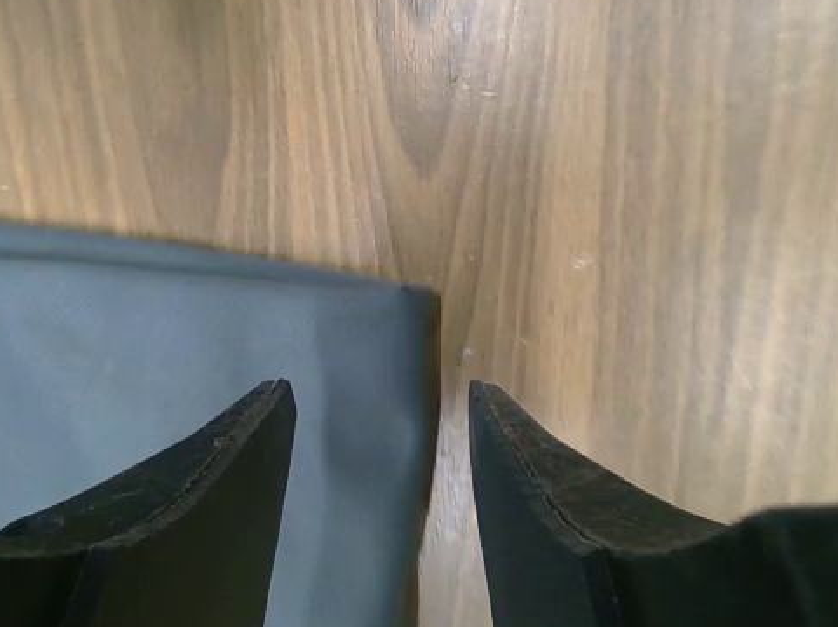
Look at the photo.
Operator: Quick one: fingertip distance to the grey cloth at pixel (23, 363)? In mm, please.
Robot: 131mm
